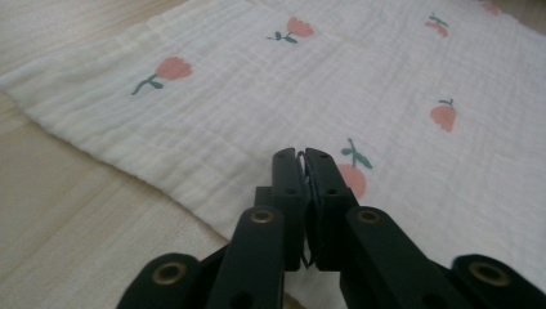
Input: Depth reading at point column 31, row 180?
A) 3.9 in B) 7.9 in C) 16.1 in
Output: A)
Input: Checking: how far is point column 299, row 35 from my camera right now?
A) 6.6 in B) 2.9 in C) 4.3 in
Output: A)
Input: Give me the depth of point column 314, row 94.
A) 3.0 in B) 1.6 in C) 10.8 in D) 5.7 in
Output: D)
